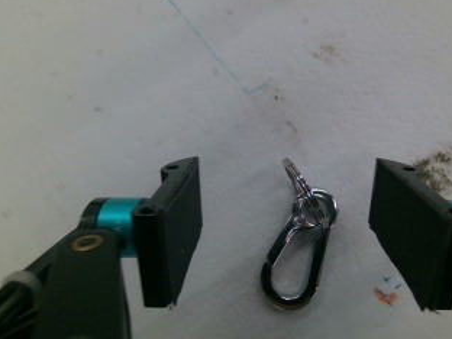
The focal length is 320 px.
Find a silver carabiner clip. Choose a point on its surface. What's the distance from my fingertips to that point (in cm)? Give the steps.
Where the fingertips would meet: pixel (283, 186), depth: about 11.4 cm
Silver carabiner clip: pixel (320, 199), depth: about 13.3 cm
Ahead = object depth - fingertip depth = 13.3 - 11.4 = 1.9 cm
Right of the fingertips: about 1.8 cm
Down from the fingertips: about 0.7 cm
Distance = sqrt(ahead^2 + right^2 + down^2) = sqrt(1.9^2 + 1.8^2 + 0.7^2) = 2.7 cm
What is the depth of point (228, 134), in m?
0.143
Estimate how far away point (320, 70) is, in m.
0.149
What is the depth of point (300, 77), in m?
0.148
